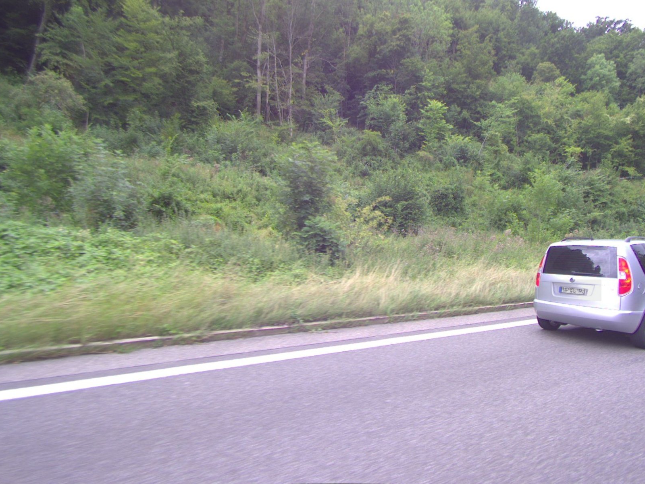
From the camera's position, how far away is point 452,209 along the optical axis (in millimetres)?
38691

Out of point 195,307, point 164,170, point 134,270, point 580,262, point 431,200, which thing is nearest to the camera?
point 580,262

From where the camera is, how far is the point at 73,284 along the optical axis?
670 cm

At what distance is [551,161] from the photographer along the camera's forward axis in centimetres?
4713

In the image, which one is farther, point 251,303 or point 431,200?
point 431,200

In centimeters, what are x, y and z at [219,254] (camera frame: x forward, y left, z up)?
(1036, 266, -30)

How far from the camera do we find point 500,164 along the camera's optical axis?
154ft

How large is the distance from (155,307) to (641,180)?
198 ft

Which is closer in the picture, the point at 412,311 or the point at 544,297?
the point at 544,297

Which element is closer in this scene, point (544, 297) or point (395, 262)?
point (544, 297)

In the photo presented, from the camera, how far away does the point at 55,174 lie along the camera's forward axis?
16381 mm

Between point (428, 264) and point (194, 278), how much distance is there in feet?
22.2

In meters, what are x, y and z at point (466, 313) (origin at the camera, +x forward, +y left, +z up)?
(8.46, -3.13, -1.50)

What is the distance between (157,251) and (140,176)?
16120mm

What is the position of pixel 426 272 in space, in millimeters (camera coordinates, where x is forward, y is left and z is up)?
(9749, -2594, -728)

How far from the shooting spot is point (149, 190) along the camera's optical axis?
20287 millimetres

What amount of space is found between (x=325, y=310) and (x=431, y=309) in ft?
8.20

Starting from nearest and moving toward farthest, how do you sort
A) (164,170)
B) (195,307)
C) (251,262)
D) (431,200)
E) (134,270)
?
(195,307)
(134,270)
(251,262)
(164,170)
(431,200)

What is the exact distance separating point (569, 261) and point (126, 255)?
8.51 meters

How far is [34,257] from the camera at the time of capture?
8071 mm

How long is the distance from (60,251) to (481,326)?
866 cm

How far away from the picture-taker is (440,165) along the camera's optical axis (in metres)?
46.5

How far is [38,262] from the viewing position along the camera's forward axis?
7.97m
